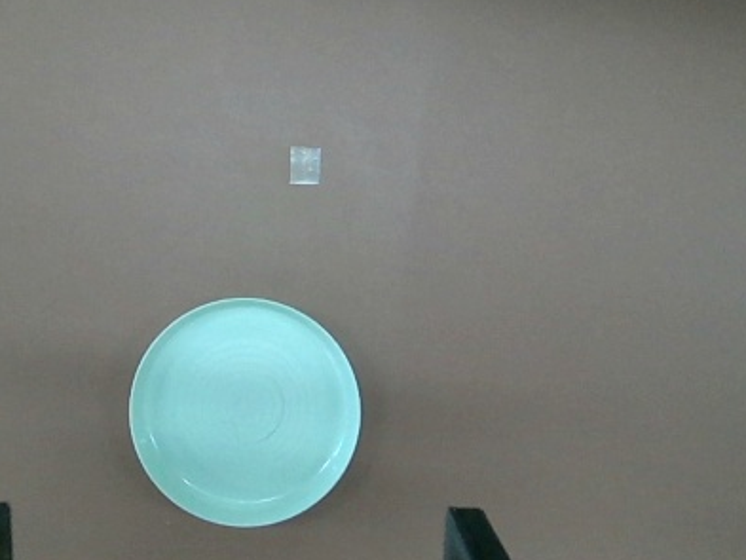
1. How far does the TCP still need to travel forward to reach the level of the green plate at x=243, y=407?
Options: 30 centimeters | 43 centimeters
43 centimeters
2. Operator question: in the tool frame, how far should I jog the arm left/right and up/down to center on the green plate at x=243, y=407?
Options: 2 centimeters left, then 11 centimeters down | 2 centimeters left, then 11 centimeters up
2 centimeters left, then 11 centimeters down
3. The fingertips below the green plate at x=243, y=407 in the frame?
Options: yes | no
yes
